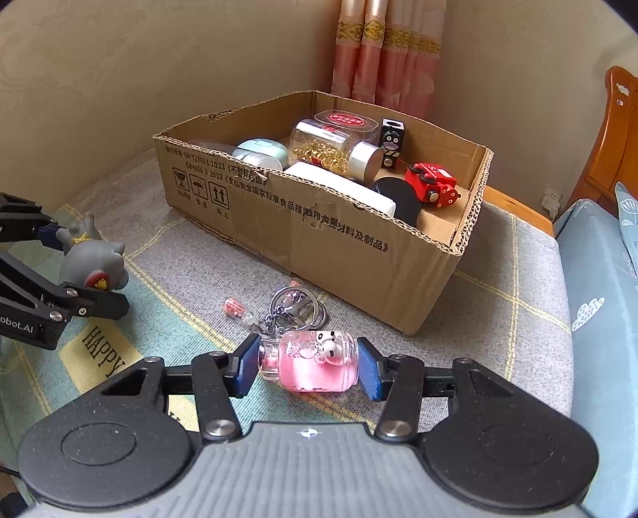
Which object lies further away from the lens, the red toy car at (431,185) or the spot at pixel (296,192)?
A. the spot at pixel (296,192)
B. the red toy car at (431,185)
B.
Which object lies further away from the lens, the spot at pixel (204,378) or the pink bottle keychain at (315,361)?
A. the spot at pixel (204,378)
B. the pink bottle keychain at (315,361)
B.
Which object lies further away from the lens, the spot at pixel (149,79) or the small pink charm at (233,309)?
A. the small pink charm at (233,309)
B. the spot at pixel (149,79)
B.
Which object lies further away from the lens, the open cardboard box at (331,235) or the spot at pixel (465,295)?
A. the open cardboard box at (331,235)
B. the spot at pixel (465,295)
B.
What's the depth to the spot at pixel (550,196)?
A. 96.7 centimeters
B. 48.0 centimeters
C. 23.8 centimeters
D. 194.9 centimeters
A.
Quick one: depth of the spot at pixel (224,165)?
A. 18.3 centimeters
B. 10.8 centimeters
A.
